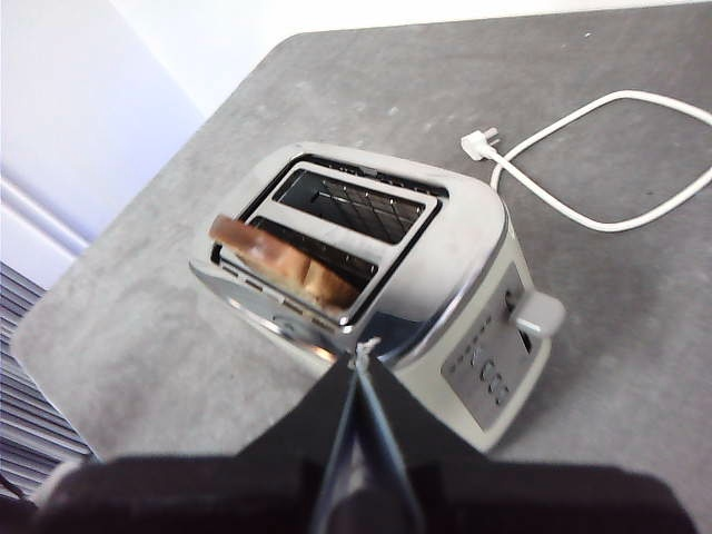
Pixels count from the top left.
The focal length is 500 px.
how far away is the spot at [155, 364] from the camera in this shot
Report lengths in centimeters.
61.9

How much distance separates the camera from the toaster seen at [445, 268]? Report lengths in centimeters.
28.4

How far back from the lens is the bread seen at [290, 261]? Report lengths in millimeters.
295

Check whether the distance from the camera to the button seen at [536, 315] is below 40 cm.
yes

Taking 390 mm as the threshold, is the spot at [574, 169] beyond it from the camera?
yes

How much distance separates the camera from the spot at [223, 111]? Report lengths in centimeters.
96.0

